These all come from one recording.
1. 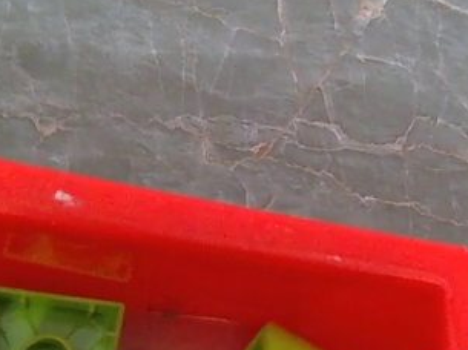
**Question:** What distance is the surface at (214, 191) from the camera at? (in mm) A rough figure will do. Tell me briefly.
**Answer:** Estimated at 197 millimetres.

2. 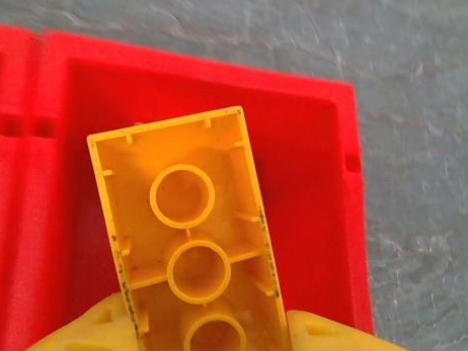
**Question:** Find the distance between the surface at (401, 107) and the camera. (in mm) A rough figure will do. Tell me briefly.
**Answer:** Around 274 millimetres.

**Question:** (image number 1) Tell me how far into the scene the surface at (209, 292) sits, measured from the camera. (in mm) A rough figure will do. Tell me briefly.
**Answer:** Its depth is about 141 millimetres.

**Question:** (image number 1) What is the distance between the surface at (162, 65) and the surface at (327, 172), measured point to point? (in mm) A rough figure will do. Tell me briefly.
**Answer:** About 68 millimetres apart.

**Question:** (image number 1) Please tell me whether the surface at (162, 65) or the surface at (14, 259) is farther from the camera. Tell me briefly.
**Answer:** It's the surface at (162, 65).

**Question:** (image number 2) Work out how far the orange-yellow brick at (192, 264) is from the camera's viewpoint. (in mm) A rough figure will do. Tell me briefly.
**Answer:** Approximately 83 millimetres.

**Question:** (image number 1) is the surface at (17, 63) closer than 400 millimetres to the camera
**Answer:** yes

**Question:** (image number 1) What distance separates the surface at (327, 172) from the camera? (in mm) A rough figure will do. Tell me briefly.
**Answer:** Maybe 211 millimetres.

